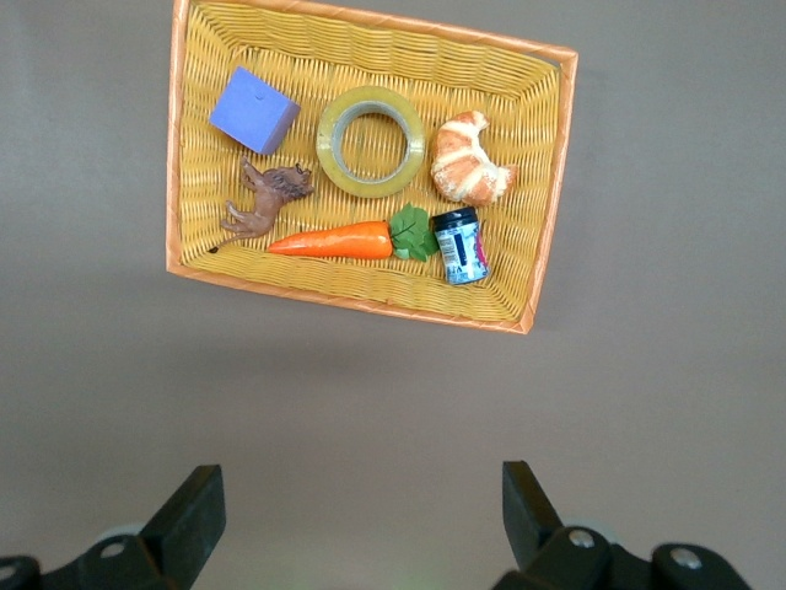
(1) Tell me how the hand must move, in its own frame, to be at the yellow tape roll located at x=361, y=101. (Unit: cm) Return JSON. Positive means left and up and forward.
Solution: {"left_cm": 2.0, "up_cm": 21.8, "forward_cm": 33.9}
